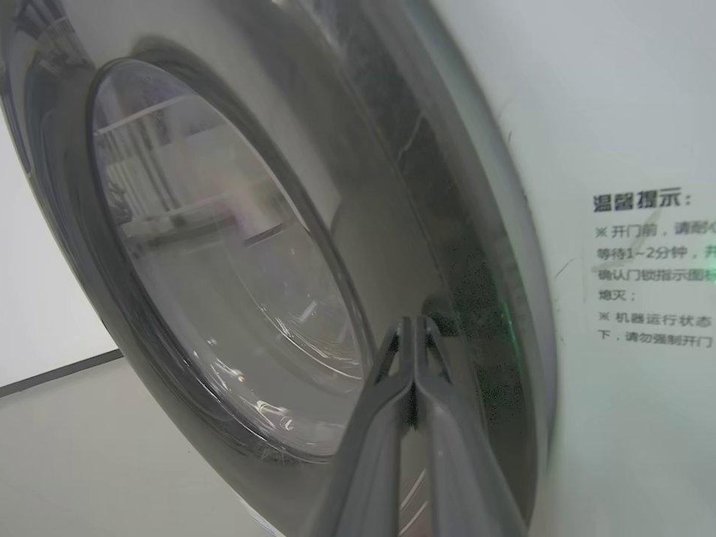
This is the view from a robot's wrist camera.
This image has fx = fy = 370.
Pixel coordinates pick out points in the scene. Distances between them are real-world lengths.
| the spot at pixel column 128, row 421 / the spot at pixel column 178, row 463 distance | 10.8 inches |
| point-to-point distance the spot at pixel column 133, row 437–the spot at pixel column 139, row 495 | 8.0 inches |
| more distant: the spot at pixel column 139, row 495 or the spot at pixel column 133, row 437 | The spot at pixel column 133, row 437 |
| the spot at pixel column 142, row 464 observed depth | 35.5 inches |
